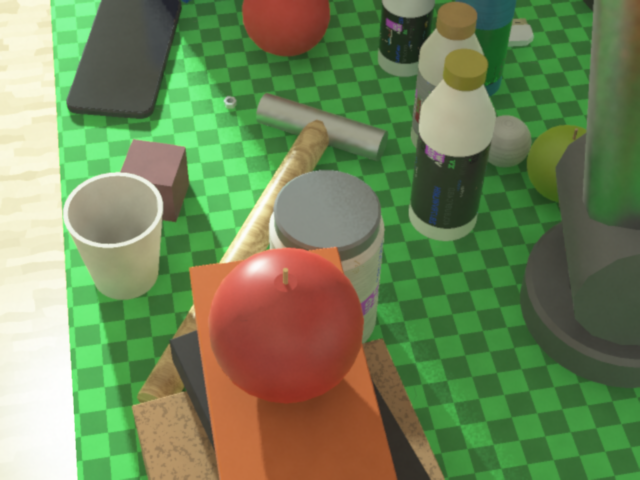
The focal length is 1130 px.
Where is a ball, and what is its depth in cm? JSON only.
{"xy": [509, 142], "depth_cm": 91.4}
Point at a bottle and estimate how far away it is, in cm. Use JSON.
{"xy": [452, 149], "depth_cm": 81.4}
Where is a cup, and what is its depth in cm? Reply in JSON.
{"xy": [116, 221], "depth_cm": 86.0}
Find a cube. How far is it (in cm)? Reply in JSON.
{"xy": [161, 172], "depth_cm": 87.8}
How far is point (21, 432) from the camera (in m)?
1.809
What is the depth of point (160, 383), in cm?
77.9
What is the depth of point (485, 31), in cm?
93.7
